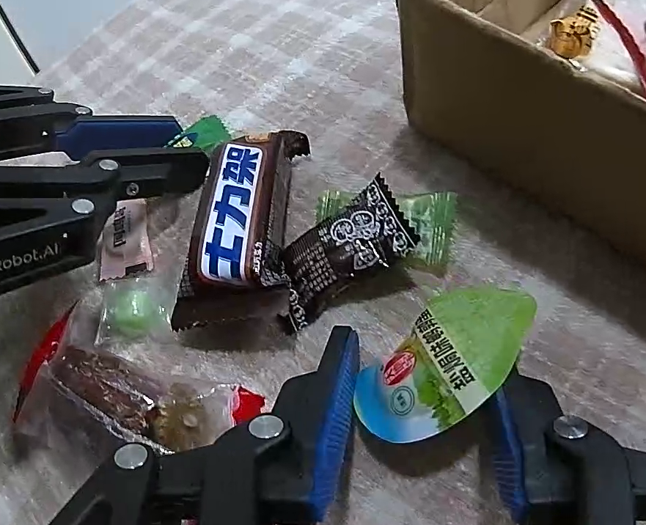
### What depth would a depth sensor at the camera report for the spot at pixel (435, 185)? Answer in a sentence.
The spot at pixel (435, 185) sits about 153mm away.

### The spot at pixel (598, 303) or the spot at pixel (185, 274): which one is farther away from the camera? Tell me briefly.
The spot at pixel (185, 274), by depth.

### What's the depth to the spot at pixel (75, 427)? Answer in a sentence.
It's roughly 112mm from the lens.

